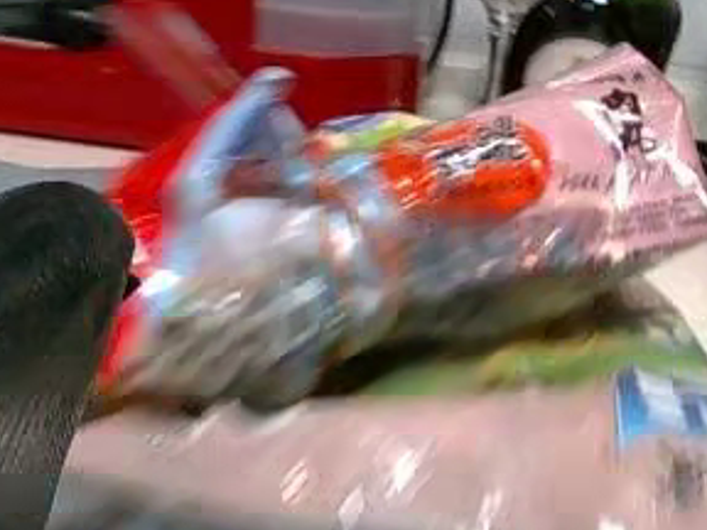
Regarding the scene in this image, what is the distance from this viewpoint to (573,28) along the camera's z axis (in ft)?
1.670

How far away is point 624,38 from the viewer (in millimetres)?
515

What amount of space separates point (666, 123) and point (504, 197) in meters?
0.041

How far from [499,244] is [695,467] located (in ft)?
0.155

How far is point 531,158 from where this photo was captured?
0.572ft

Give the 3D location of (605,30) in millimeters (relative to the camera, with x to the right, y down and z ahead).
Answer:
(133, -124, 512)

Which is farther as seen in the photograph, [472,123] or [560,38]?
[560,38]

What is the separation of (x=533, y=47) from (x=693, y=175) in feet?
1.120

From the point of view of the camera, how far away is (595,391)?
163mm

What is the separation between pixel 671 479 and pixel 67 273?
3.96 inches

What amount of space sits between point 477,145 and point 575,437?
0.053m

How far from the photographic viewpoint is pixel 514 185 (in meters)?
0.172

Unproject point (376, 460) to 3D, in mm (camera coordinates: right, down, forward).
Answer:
(3, 28, 147)

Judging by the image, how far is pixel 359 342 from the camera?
0.167m

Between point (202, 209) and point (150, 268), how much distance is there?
0.039ft

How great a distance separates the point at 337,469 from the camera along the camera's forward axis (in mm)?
146

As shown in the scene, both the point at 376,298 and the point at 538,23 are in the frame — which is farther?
the point at 538,23

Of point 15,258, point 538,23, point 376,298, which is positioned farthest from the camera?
point 538,23

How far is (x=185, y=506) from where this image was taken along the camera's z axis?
14.5 centimetres

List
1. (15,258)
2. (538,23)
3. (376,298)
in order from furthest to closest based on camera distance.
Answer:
1. (538,23)
2. (376,298)
3. (15,258)

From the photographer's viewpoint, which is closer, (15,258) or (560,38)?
(15,258)

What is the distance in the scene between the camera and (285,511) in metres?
0.143

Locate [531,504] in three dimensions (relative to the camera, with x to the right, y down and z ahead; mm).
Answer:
(25, 33, 144)
